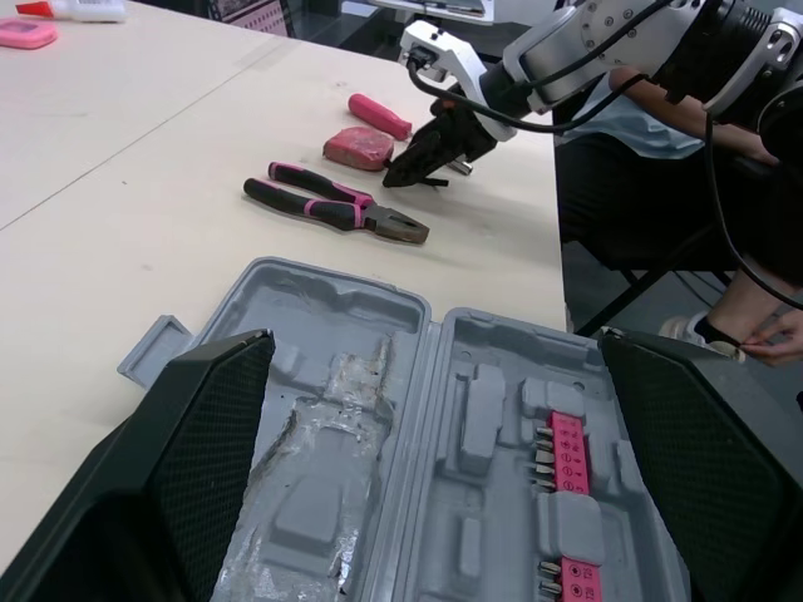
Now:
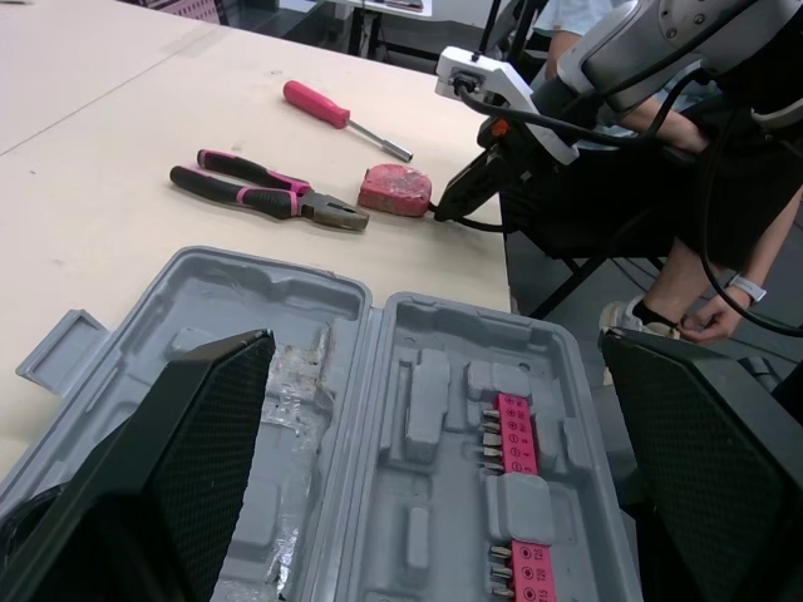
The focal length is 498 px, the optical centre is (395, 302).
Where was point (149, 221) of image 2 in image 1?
[226, 230]
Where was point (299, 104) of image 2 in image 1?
[363, 116]
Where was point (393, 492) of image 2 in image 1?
[447, 501]
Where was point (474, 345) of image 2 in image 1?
[530, 362]
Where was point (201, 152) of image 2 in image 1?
[272, 164]
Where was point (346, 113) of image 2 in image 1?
[408, 126]
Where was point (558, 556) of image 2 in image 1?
[608, 576]
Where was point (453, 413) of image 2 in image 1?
[507, 428]
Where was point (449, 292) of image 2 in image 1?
[506, 307]
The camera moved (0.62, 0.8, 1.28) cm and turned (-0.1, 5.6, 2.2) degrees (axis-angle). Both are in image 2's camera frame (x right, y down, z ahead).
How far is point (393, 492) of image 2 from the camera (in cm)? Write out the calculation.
In image 1: (447, 501)
Lens distortion: small
Without the rotation = (447, 501) rotated by (0.1, -5.6, -2.2) degrees = (406, 498)
Shift in x = 406 - 393 = 13 px
Pixels from centre = 406 - 395 = 11 px
Depth = (focal length * move right - pixels from centre * move ahead) / shift = (498 * 0.62 - 11 * 1.28) / 13 = (308.76 - 14.08) / 13 = 294.68 / 13 = 22.7 cm
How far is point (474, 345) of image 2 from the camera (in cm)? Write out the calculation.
In image 1: (530, 362)
Lens distortion: small
Without the rotation = (530, 362) rotated by (0.1, -5.6, -2.2) degrees = (481, 356)
Shift in y = 356 - 345 = 11 px
Pixels from centre = 356 - 302 = 54 px
Depth = (focal length * move down - pixels from centre * move ahead) / shift = (498 * 0.8 - 54 * 1.28) / 11 = (398.4 - 69.12) / 11 = 329.28 / 11 = 29.9 cm
